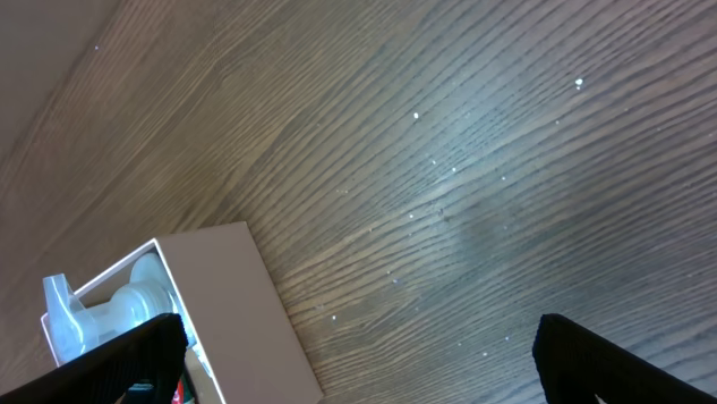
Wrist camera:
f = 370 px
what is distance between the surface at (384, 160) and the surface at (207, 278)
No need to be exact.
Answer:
~7 inches
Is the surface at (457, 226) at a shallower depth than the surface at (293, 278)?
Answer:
yes
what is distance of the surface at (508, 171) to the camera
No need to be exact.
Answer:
~11 inches
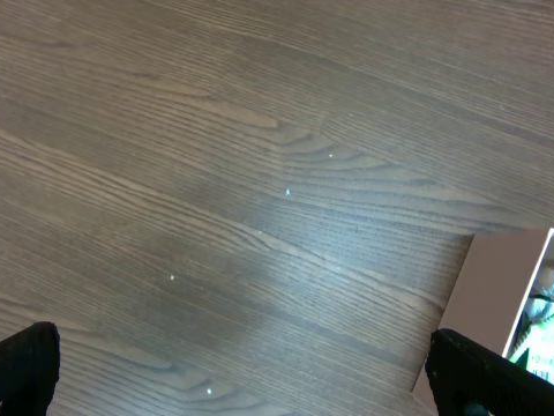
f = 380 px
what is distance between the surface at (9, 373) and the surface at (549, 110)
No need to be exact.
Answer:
~21 inches
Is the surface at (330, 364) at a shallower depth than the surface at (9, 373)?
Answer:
no
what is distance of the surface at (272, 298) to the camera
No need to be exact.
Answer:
~16 inches
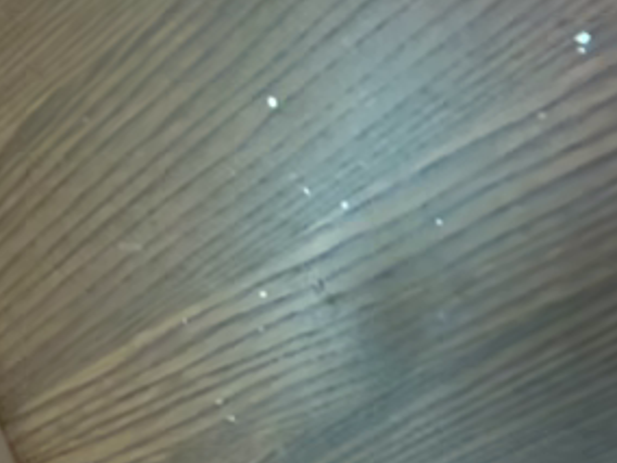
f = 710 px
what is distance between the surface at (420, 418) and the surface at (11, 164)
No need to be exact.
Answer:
~9 inches
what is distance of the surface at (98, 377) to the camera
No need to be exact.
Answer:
~13 inches
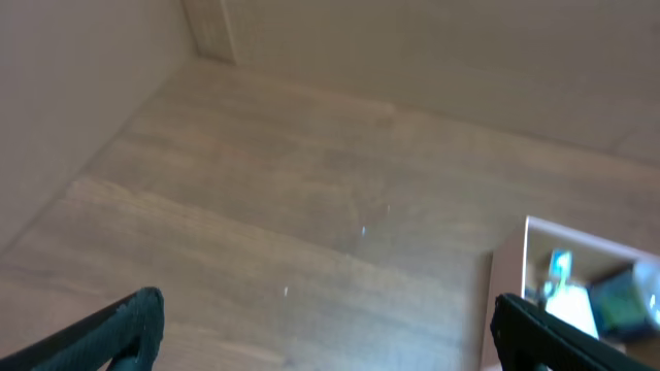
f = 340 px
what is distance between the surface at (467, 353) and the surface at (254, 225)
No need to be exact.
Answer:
~14 inches
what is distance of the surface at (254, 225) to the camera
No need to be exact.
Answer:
~21 inches
